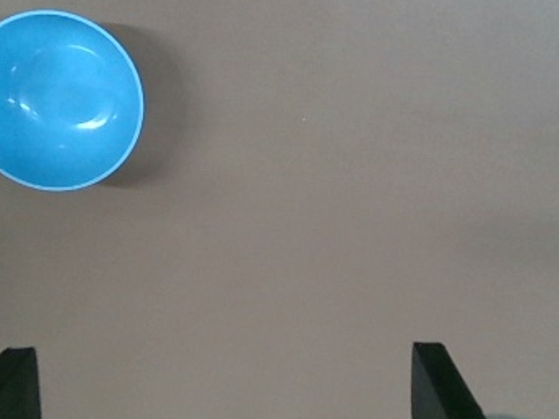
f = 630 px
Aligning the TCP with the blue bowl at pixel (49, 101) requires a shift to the left.
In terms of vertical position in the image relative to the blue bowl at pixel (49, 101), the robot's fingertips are further down.
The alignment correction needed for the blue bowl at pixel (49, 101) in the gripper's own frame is 6.6 inches left and 1.8 inches up.
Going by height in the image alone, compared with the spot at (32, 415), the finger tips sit higher.
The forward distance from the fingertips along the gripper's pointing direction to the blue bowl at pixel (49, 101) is 13.7 inches.
